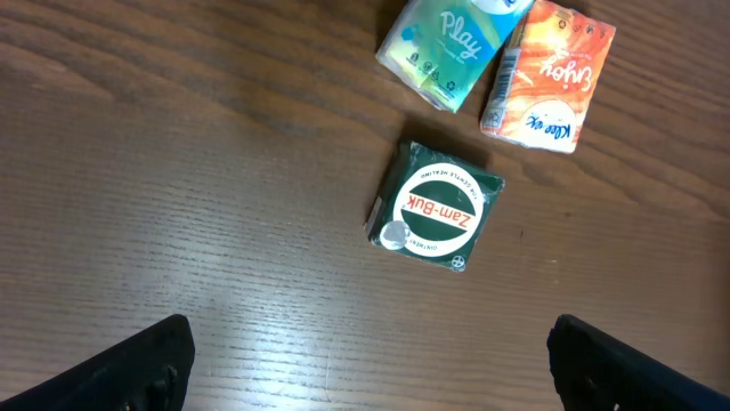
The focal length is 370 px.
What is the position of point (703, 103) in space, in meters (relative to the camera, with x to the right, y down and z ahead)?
(0.246, -0.076, 0.269)

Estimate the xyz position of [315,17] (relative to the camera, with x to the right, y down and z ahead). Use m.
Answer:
(-0.028, -0.100, 0.196)

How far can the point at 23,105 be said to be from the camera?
0.575 ft

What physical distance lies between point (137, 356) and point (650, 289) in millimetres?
361

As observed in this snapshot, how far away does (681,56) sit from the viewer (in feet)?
0.835

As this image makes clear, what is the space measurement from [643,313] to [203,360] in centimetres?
34.1

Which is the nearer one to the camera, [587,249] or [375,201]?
[375,201]

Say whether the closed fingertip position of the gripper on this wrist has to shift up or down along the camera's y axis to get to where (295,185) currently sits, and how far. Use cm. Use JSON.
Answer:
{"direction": "up", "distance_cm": 4.6}

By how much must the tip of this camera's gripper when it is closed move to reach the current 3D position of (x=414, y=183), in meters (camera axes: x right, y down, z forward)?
(0.026, -0.046, 0.106)

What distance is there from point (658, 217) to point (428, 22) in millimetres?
244

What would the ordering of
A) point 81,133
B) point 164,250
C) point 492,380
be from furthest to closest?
point 492,380 > point 164,250 > point 81,133

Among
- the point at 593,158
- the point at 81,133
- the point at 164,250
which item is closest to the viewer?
the point at 81,133

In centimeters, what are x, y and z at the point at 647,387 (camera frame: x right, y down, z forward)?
(4.8, 3.1, 6.2)

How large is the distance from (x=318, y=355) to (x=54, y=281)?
0.155 m

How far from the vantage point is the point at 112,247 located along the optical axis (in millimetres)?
199

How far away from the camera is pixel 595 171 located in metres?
0.261

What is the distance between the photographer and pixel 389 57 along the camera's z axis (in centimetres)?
18.3

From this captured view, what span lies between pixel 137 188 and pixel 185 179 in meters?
0.025

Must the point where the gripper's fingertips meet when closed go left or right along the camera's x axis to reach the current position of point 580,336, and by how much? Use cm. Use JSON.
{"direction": "right", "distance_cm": 4.9}

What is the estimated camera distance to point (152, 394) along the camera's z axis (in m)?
0.084

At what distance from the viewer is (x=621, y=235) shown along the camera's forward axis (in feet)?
0.919

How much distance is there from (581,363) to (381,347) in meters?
0.189

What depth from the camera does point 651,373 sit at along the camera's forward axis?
6.6 cm

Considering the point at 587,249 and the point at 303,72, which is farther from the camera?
the point at 587,249

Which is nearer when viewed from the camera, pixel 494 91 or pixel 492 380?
pixel 494 91

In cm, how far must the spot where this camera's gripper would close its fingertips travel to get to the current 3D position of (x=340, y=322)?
15.3

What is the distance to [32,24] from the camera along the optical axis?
169 mm
